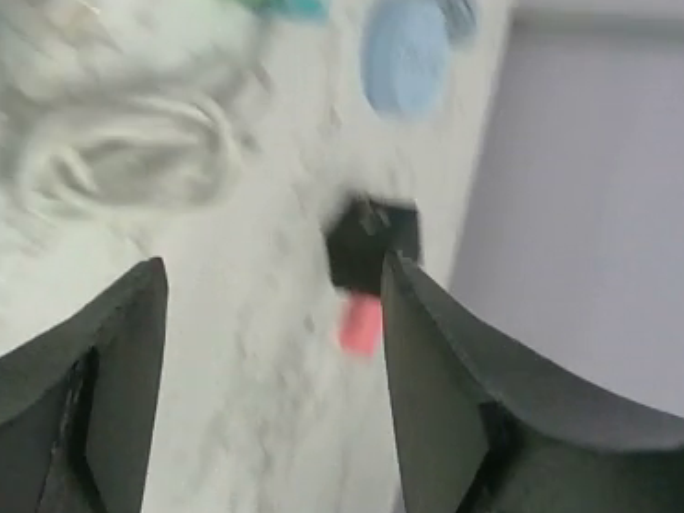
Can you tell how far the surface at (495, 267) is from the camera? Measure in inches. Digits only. 37.6
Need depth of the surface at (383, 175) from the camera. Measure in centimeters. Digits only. 66.0
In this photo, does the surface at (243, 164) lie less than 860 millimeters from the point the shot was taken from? Yes
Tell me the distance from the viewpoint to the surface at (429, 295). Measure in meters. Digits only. 0.122
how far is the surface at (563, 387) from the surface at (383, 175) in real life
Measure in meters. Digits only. 0.581
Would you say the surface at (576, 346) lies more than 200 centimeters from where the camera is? No
